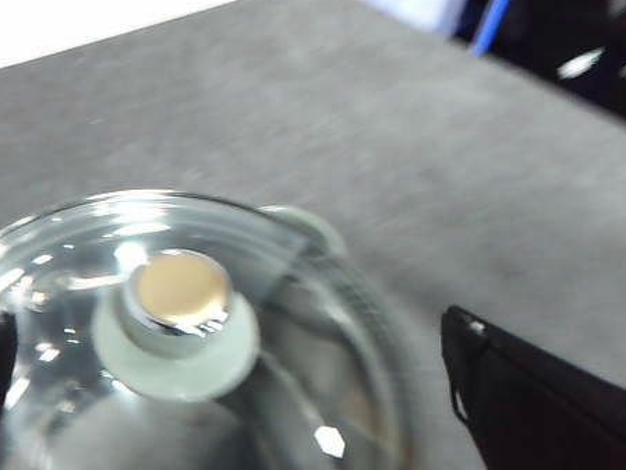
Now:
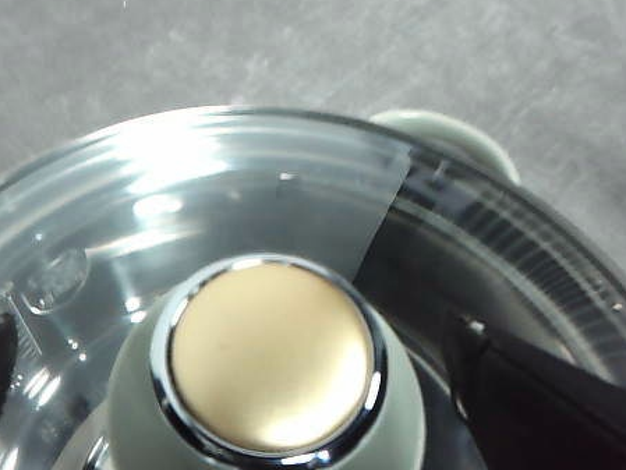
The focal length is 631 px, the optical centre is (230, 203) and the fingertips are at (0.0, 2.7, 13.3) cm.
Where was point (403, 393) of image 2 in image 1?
[242, 321]
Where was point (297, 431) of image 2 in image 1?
[191, 319]
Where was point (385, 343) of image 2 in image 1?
[237, 297]
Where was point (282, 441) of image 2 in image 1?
[184, 322]
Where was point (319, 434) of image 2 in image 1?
[200, 321]
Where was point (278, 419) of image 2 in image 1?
[183, 314]
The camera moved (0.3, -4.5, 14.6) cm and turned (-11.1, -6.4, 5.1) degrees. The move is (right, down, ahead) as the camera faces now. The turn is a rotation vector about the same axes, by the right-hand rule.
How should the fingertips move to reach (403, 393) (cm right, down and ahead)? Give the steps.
Same point in image 1: (242, 321)
Lens distortion: small
Corrected for the turn = (242, 321) rotated by (11.1, 6.4, -5.1) degrees = (317, 193)
Shift in y = 193 − 393 = -200 px
Pixels from centre = 193 − 203 = -10 px
Depth = (focal length × move down − pixels from centre × move ahead) / shift = (631 × (-4.5) − (-10) × 14.6) / (-200) = (-2839.5 − (-146)) / (-200) = -2693.5 / (-200) = 13.5 cm
Right of the camera = (x − centre x) × depth / focal length = (403 − 230) × 13.5 / 631 = 3.7 cm
Down from the camera = (y − centre y) × depth / focal length = (393 − 203) × 13.5 / 631 = 4.1 cm
Offset = (right, down, depth) − fingertips = (3.7, 4.1, 13.5) − (0.0, 2.7, 13.3) = (3.7, 1.4, 0.2) cm
Between the fingers? maybe
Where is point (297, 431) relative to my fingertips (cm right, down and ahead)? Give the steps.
Same point in image 1: (191, 319)
Lens distortion: small
Corrected for the turn = (191, 319) rotated by (11.1, 6.4, -5.1) degrees = (267, 195)
Shift in y = 195 − 431 = -236 px
Pixels from centre = 195 − 203 = -8 px
Depth = (focal length × move down − pixels from centre × move ahead) / shift = (631 × (-4.5) − (-8) × 14.6) / (-236) = (-2839.5 − (-116.8)) / (-236) = -2722.7 / (-236) = 11.5 cm
Right of the camera = (x − centre x) × depth / focal length = (297 − 230) × 11.5 / 631 = 1.2 cm
Down from the camera = (y − centre y) × depth / focal length = (431 − 203) × 11.5 / 631 = 4.2 cm
Offset = (right, down, depth) − fingertips = (1.2, 4.2, 11.5) − (0.0, 2.7, 13.3) = (1.2, 1.5, -1.8) cm
Between the fingers? yes
